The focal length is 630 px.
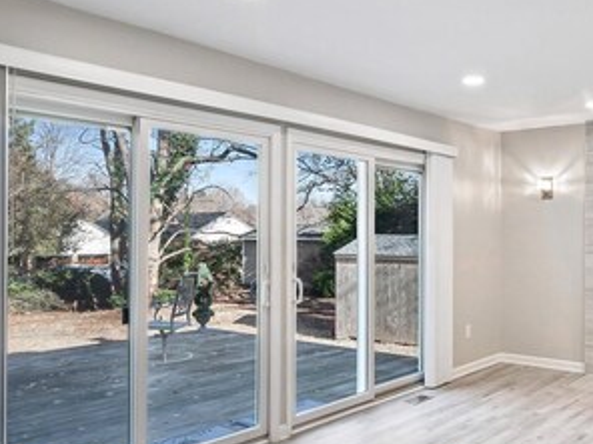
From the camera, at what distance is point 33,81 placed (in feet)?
10.5

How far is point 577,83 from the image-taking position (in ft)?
14.3

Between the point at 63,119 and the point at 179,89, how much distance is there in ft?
2.00

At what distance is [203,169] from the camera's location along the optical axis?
395 cm

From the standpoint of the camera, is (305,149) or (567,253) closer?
(305,149)

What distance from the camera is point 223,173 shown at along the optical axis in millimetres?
4042

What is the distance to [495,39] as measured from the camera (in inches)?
138

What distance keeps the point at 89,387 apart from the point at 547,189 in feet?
14.9

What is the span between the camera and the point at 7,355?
3.00m

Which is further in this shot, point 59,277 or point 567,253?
point 567,253

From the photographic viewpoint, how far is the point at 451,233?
18.3ft

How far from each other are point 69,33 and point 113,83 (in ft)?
0.95

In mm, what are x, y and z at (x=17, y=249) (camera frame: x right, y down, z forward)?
(-1278, 138, 3232)

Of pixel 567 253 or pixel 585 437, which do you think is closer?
pixel 585 437

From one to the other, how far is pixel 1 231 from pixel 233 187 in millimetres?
1450

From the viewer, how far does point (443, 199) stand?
18.1 feet

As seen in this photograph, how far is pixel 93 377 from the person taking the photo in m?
3.55

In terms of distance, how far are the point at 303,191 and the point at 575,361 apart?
3332 millimetres

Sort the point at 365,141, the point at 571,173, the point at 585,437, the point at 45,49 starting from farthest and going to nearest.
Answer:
1. the point at 571,173
2. the point at 365,141
3. the point at 585,437
4. the point at 45,49

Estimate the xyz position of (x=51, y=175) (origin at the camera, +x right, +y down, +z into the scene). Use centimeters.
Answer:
(-118, -22, 339)

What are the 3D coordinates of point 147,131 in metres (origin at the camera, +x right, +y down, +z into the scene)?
(-0.78, -0.49, 3.65)

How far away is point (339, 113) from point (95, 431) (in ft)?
8.75

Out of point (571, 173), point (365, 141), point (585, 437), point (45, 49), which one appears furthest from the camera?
point (571, 173)
